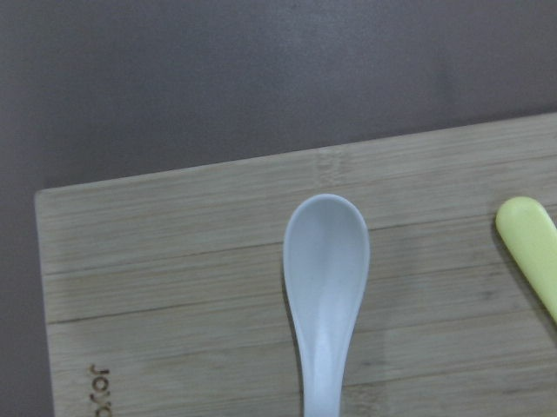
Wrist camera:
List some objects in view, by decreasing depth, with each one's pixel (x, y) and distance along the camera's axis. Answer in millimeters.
wooden cutting board: [164, 294]; 187 mm
yellow-green handle utensil: [523, 223]; 174 mm
white spoon: [326, 248]; 173 mm

